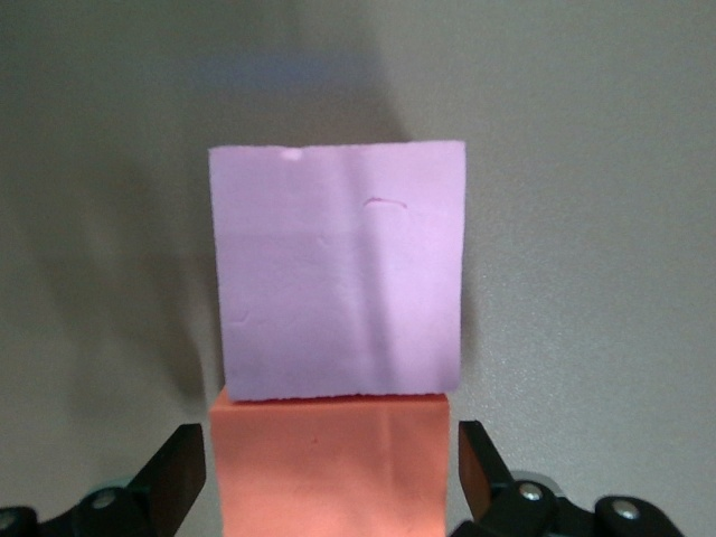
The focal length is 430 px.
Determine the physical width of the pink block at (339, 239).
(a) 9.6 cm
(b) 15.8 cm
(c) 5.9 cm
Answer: c
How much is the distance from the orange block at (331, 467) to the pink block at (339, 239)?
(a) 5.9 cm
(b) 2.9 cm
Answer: a
